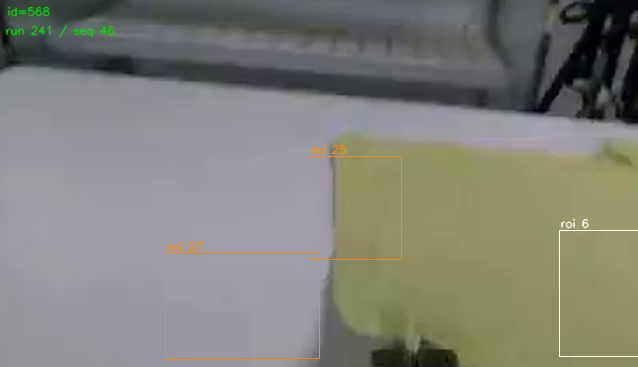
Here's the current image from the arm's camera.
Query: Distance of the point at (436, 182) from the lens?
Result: About 50.1 centimetres
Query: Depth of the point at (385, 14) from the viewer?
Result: About 147.5 centimetres
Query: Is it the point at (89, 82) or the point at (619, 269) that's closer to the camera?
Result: The point at (619, 269)
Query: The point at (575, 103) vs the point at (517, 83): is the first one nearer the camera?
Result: No
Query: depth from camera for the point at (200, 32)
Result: About 123.5 centimetres
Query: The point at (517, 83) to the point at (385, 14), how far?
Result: About 49.6 centimetres
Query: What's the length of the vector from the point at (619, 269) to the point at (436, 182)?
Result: About 17.3 centimetres
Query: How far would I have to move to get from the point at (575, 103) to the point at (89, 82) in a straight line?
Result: About 120.2 centimetres
